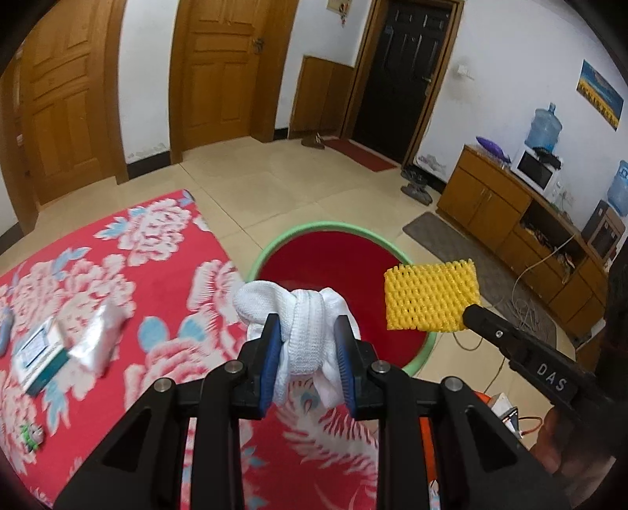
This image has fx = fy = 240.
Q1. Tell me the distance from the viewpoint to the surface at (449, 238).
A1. 143.8cm

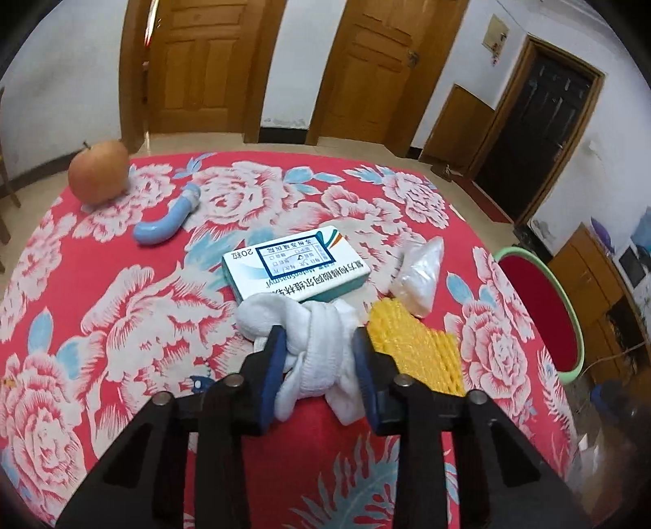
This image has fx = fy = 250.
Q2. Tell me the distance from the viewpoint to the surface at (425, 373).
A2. 10.6cm

